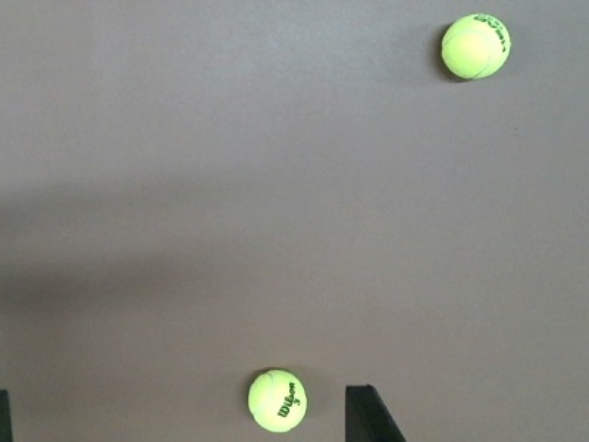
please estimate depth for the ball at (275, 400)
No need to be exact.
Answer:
About 64 centimeters
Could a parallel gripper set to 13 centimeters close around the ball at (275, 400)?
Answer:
Yes
